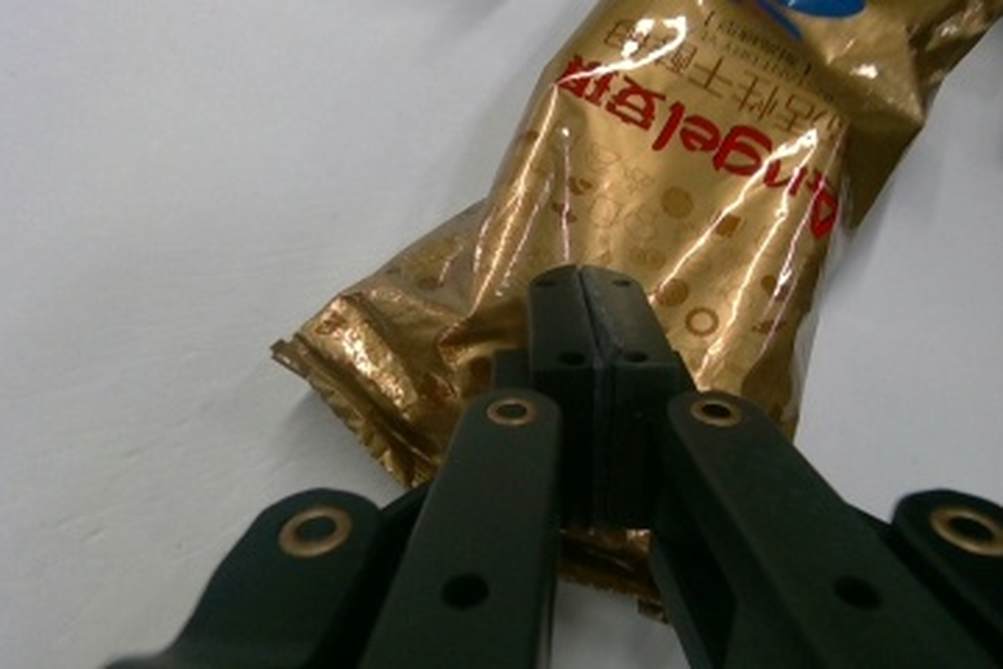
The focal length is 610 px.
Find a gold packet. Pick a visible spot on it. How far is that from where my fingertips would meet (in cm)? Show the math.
Where the fingertips would meet: at (591, 345), depth ≈ 11.2 cm
Gold packet: at (722, 118), depth ≈ 12.6 cm
Ahead = object depth − fingertip depth = 12.6 − 11.2 = 1.4 cm
Right of the fingertips ≈ 2.9 cm
Down from the fingertips ≈ -4.7 cm
Distance = √(ahead² + right² + down²) = √(1.4² + 2.9² + (-4.7)²) = 5.7 cm
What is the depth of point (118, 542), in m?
0.101
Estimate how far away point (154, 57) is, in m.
0.159
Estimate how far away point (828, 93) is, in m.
0.138
